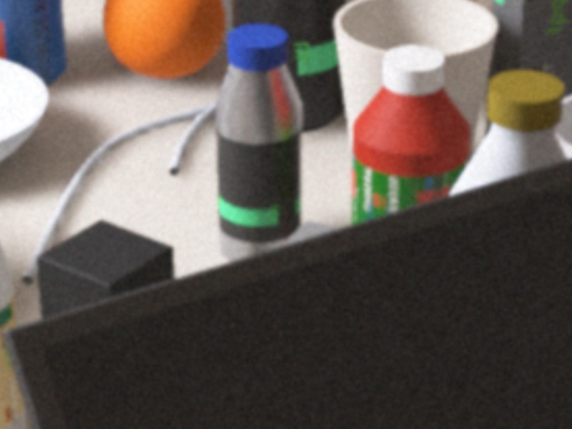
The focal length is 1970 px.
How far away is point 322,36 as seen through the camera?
1165 millimetres

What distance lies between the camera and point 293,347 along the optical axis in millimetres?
689

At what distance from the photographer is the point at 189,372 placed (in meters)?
0.671

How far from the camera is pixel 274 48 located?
100.7 centimetres

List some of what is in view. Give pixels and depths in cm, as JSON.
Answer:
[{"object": "bottle", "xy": [258, 146], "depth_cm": 102.2}]

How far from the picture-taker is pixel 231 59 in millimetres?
1016

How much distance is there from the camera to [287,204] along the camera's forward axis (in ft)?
3.426
